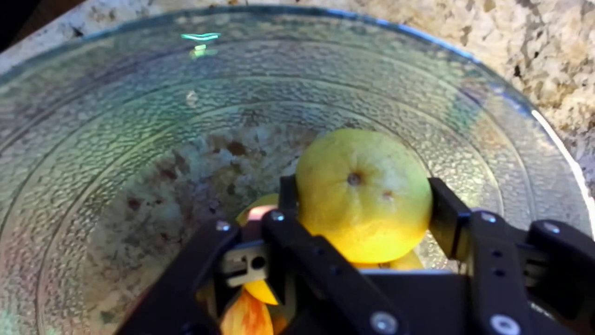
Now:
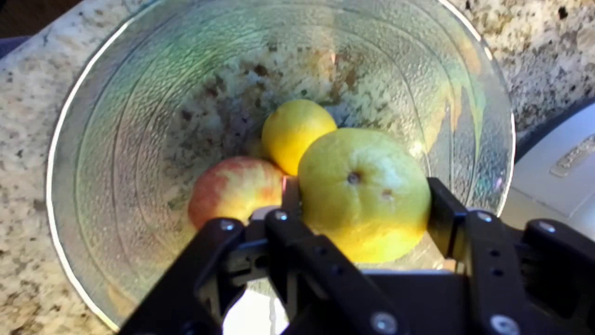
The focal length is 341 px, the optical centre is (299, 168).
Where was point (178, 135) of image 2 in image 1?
[121, 227]
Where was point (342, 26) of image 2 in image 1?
[343, 104]
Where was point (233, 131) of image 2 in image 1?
[197, 224]
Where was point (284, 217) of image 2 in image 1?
on the gripper
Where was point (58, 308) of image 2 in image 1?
out of view
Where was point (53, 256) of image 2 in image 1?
out of view
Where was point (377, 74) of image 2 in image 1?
hidden
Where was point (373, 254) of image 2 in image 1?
moved
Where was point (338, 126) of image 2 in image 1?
hidden
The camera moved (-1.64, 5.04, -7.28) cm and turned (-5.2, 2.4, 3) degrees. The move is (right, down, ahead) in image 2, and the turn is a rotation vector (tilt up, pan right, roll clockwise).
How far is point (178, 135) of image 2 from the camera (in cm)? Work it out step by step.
Same point in image 1: (121, 227)
Lens distortion: small
Corrected for the turn = (121, 227) rotated by (5.2, -2.4, -3) degrees = (107, 206)
Parallax in x = 107 - 178 = -71 px
Pixels from centre = 107 - 299 = -192 px
Depth = (focal length × move right - pixels from centre × move ahead) / parallax = (341 × (-1.64) - (-192) × (-7.28)) / (-71) = (-559.24 - 1397.76) / (-71) = -1957 / (-71) = 27.6 cm
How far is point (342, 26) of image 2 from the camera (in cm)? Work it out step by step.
Same point in image 1: (343, 104)
Lens distortion: small
Corrected for the turn = (343, 104) rotated by (5.2, -2.4, -3) degrees = (325, 70)
Parallax in y = 70 - 26 = 44 px
Pixels from centre = 70 - 168 = -98 px
Depth = (focal length × move down - pixels from centre × move ahead) / parallax = (341 × 5.04 - (-98) × (-7.28)) / 44 = (1718.64 - 713.44) / 44 = 1005.2 / 44 = 22.8 cm
